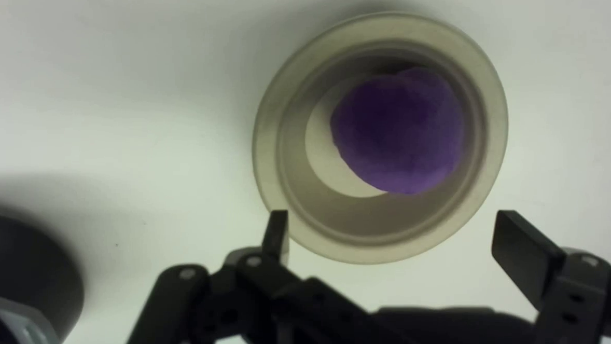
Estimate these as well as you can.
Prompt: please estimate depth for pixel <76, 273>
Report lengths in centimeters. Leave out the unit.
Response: 27.2

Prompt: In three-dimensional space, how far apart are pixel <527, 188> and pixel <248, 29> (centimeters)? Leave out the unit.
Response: 23.6

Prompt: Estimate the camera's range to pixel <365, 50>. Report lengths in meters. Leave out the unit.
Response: 0.212

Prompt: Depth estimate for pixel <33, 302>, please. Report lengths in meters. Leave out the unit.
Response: 0.213

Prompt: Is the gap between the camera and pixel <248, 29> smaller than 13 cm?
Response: no

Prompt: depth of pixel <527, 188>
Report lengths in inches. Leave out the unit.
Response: 11.4

